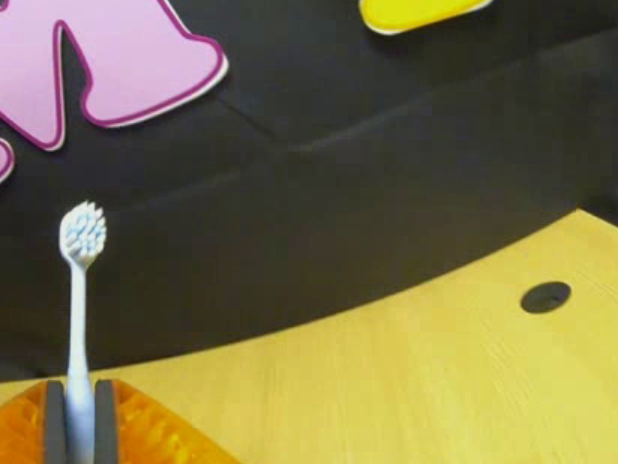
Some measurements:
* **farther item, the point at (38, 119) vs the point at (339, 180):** the point at (339, 180)
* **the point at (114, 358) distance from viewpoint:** 0.579 m
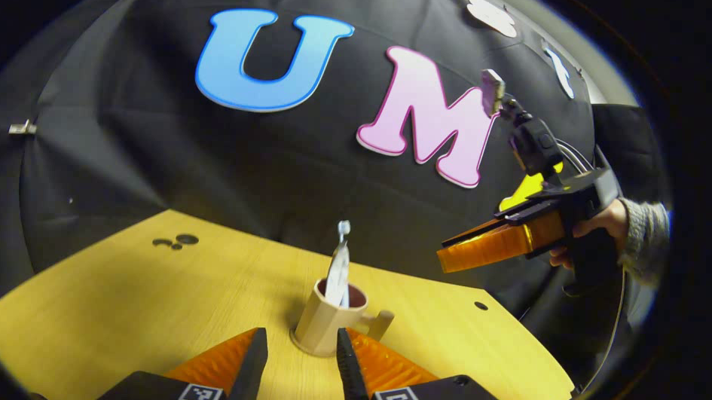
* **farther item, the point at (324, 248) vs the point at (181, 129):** the point at (324, 248)
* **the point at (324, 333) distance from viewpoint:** 0.269 m
